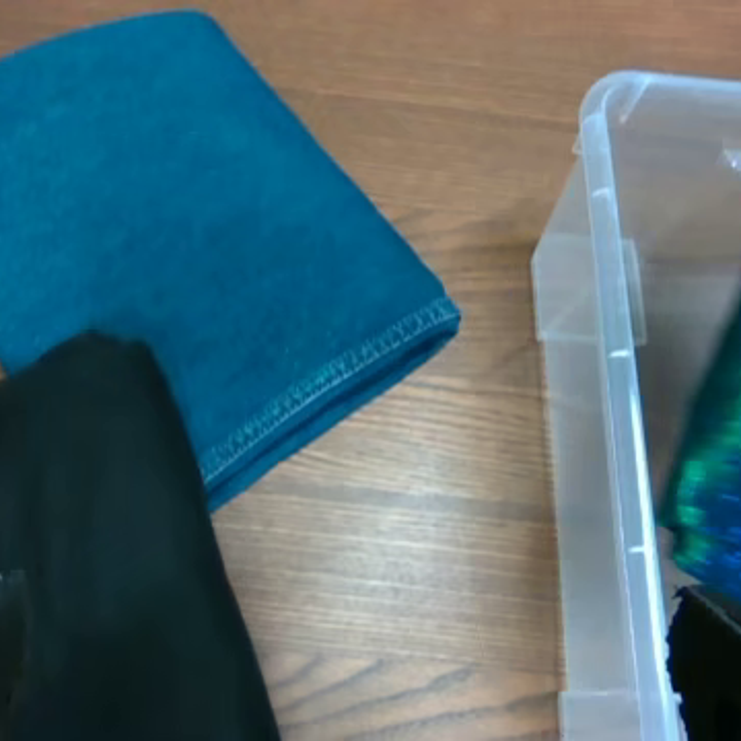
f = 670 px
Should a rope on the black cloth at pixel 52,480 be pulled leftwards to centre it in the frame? no
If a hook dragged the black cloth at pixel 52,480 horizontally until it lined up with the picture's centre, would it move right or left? right
